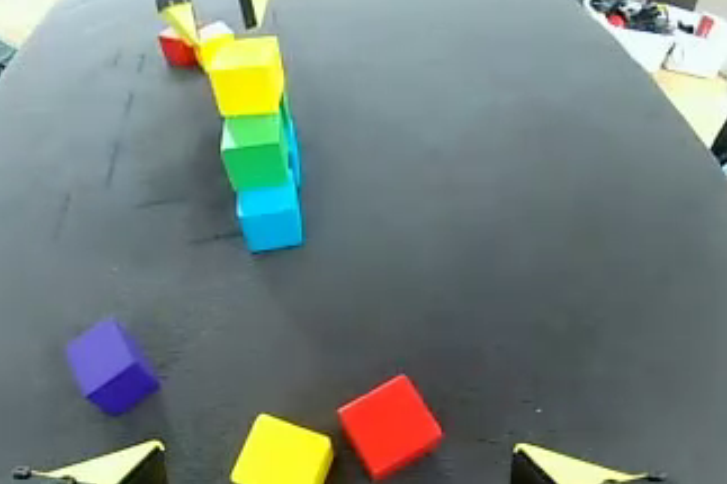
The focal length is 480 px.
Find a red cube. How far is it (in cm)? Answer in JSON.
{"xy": [388, 424], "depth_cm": 17.8}
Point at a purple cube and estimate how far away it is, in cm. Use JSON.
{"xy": [109, 365], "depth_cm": 19.6}
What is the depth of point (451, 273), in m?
0.244
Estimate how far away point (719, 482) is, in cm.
16.6
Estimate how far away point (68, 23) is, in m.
0.486
